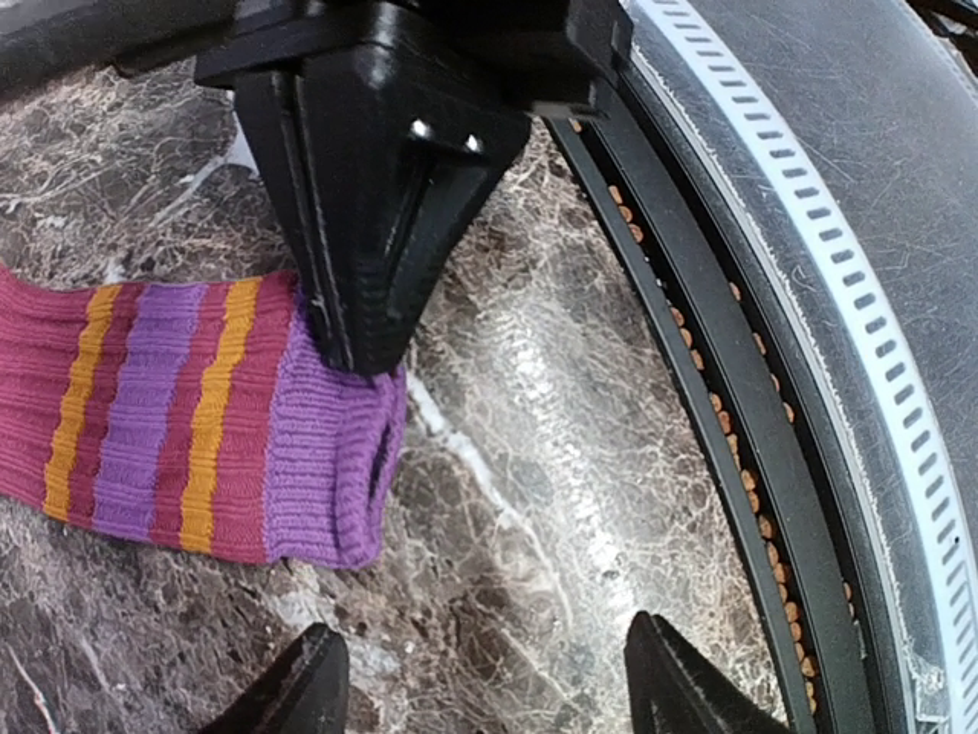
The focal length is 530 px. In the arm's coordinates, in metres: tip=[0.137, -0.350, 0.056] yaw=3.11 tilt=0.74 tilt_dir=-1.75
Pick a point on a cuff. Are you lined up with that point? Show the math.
Cuff: pixel (329, 459)
Where the gripper would land if lowered vertically: (466, 614)
Gap right in the image ≈ -0.037 m
Gap up in the image ≈ 0.042 m
Image right, in the arm's axes = (cos(yaw), sin(yaw)) = (cos(3.11), sin(3.11)) = (-1.000, 0.032)
Image up, in the arm's axes = (-sin(yaw), cos(yaw)) = (-0.032, -1.000)
Move = gap right × image right + gap up × image up = -0.037 × (-1.000, 0.032) + 0.042 × (-0.032, -1.000) = (0.036, -0.043) m
Target = tip + move = (0.137, -0.350) + (0.036, -0.043) = (0.173, -0.393) m
Distance to move = √(0.036² + (-0.043)²) = 0.056 m
Lined up (within 0.02 m)? 0.056 ≥ 0.02, so no
